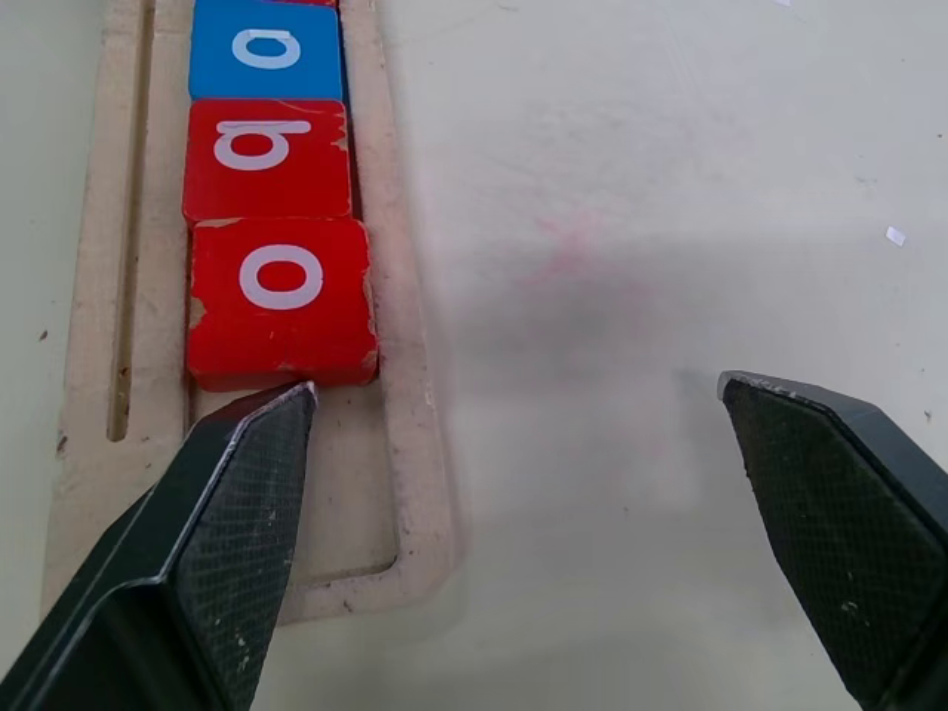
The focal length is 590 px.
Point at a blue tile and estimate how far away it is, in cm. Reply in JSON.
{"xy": [255, 51], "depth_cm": 12.7}
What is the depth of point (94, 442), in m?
0.094
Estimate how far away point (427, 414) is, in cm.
10.3
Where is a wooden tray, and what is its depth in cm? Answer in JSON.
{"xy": [376, 529], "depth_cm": 9.5}
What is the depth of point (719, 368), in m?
0.122
